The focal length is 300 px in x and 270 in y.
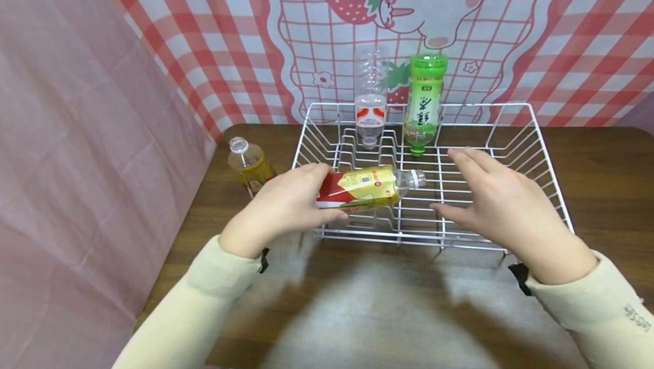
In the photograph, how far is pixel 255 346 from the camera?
1.585 ft

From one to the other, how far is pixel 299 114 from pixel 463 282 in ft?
1.79

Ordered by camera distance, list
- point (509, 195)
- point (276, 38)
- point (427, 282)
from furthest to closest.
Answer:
point (276, 38) > point (427, 282) > point (509, 195)

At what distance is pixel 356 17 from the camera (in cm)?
50.6

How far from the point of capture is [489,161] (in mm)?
337

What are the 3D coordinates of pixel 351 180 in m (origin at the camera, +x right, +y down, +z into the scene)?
(0.034, -0.007, 0.414)

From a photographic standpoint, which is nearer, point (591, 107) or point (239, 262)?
point (239, 262)

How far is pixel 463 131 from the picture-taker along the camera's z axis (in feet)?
2.35

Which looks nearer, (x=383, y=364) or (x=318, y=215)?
(x=318, y=215)

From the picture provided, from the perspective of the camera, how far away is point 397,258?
1.766 ft

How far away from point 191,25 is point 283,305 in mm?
587

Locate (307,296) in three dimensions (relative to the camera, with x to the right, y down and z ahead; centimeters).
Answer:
(-3.4, 21.9, 52.4)

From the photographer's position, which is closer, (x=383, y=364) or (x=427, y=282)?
(x=383, y=364)

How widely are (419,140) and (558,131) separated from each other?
1.112ft

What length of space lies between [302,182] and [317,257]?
9.81 inches

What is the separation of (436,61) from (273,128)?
440mm

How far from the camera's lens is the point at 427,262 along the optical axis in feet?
1.72

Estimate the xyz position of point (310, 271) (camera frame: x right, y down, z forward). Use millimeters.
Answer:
(-31, 179, 547)

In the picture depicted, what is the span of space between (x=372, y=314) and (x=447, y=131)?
513 mm

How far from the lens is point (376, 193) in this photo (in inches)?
15.91

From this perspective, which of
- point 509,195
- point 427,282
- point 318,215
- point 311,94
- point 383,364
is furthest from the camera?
point 311,94

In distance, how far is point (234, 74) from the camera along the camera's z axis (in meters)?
0.66

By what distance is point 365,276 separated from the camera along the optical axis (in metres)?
0.53
